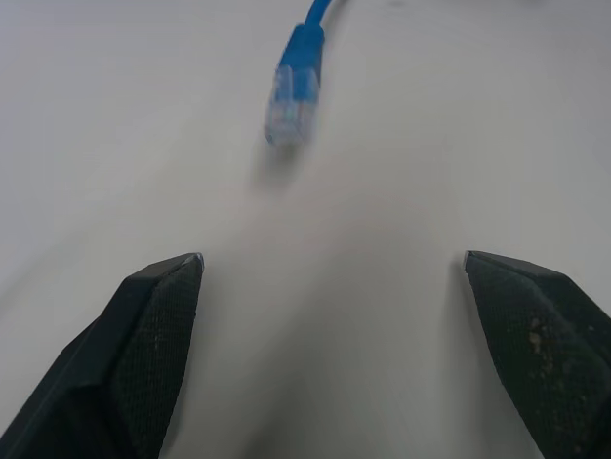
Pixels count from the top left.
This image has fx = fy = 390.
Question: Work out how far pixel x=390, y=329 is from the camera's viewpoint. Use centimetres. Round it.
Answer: approximately 10 cm

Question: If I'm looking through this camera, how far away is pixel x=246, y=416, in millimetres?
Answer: approximately 92 mm

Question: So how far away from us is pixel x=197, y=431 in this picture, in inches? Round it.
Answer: approximately 4 in

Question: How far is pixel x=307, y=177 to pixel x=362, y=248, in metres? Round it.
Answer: approximately 0.03 m

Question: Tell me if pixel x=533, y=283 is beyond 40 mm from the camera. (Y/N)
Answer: Y

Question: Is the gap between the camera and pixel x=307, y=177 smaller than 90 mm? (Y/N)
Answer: N

